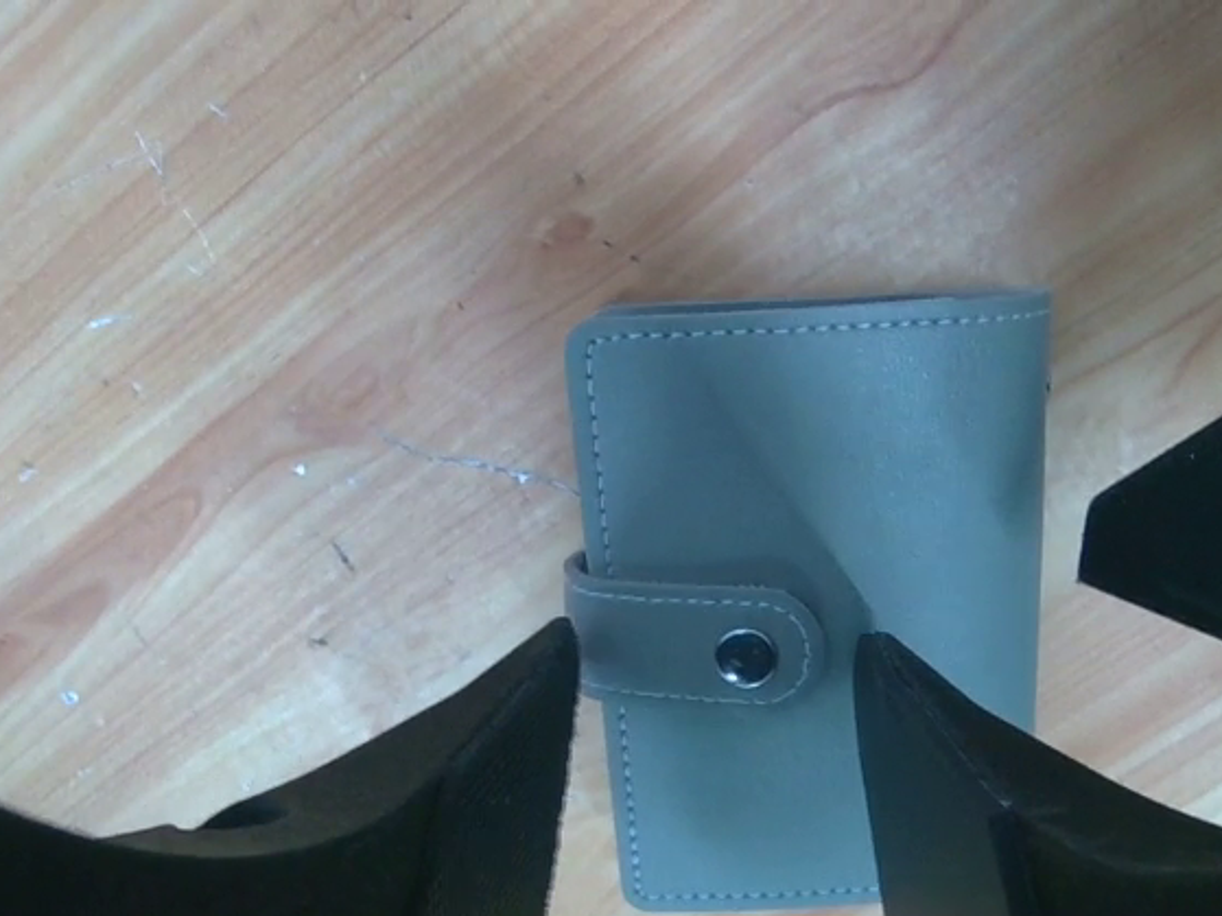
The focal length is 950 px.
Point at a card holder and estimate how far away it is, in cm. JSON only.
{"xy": [805, 503], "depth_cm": 14.3}
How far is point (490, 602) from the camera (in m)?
0.175
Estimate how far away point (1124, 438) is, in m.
0.165
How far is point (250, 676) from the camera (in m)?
0.180
